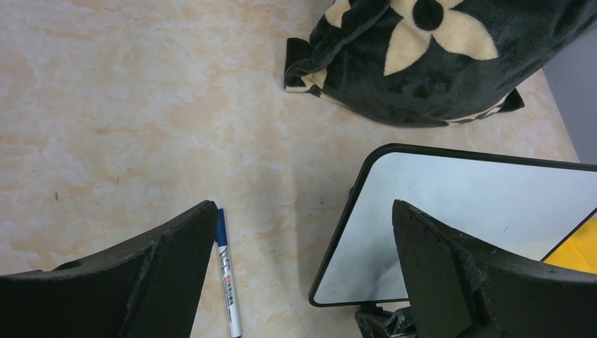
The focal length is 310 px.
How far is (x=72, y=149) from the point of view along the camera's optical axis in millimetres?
321

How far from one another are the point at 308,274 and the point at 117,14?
410 mm

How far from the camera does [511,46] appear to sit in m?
0.329

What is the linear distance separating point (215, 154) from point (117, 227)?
129mm

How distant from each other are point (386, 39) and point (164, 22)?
0.296 metres

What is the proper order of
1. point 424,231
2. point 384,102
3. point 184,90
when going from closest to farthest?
point 424,231, point 184,90, point 384,102

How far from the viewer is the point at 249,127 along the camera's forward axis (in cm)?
40.0

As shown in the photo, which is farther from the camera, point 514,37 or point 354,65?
point 354,65

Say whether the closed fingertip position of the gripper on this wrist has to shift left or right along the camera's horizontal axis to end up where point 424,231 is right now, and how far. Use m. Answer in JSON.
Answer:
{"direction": "right", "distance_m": 0.043}

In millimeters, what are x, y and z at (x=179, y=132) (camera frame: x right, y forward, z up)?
(-149, 366, 44)

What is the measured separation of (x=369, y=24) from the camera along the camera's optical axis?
0.345m

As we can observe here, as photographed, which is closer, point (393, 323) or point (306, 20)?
point (393, 323)

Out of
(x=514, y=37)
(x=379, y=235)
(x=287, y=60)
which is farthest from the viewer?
(x=287, y=60)

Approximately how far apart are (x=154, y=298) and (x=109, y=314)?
0.81 inches

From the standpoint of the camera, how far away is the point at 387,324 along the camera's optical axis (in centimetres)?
27.8

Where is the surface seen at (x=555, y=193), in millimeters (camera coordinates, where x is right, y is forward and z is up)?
(250, 298, -25)

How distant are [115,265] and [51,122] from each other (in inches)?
13.61

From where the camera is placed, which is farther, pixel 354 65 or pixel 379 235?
pixel 354 65

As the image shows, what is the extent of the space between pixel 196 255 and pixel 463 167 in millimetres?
215

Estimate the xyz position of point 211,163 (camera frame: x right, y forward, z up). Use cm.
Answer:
(-11.1, 36.6, 0.7)

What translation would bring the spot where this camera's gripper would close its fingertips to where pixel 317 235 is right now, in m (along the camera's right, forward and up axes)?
(0.017, 0.233, -0.064)

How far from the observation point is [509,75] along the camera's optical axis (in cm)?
37.6

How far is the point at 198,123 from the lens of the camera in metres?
0.378

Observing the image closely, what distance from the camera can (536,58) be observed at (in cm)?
34.6

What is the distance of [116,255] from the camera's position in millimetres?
82

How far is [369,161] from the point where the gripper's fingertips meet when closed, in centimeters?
9.1

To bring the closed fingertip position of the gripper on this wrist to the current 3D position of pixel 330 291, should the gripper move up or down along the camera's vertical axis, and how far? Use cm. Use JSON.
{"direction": "down", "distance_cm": 10.6}
